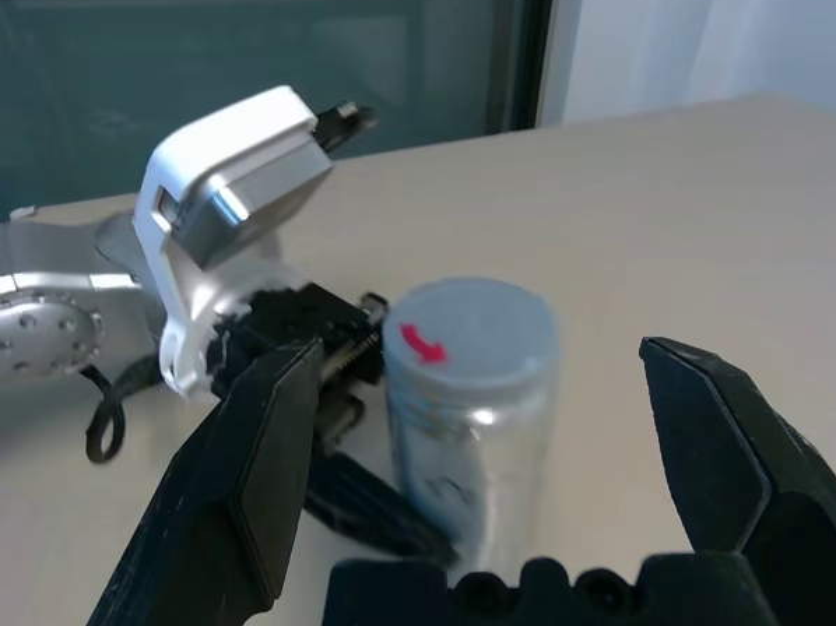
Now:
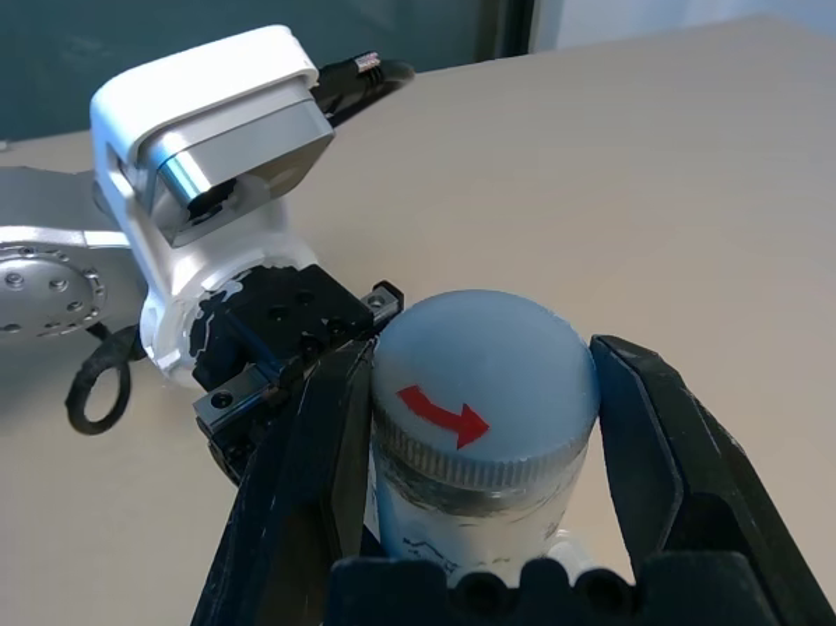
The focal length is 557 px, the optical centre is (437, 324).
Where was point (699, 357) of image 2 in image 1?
hidden
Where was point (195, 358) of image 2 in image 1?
[211, 375]
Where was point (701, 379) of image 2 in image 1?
hidden
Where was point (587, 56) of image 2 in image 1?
[589, 129]
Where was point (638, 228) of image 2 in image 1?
[641, 284]
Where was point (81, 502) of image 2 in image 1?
[85, 537]
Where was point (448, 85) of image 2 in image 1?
[457, 153]
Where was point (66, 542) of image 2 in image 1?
[66, 577]
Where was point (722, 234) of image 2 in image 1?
[723, 290]
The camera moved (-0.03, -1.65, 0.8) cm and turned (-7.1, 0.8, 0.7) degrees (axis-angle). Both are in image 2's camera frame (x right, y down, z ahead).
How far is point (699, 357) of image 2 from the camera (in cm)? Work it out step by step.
In image 1: hidden, so can't triangulate
Depth by eye ≈ 40.3 cm
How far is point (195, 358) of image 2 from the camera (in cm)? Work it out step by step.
In image 1: (211, 375)
Lens distortion: small
With the camera's turn undone = (211, 375) rotated by (7.1, -0.8, -0.7) degrees = (203, 309)
Parallax in y = 309 - 358 = -49 px
Pixels from centre = 309 - 324 = -15 px
Depth = (focal length * move down - pixels from centre * move ahead) / parallax = (557 * (-1.65) - (-15) * 0.8) / (-49) = (-919.05 - (-12)) / (-49) = -907.05 / (-49) = 18.5 cm
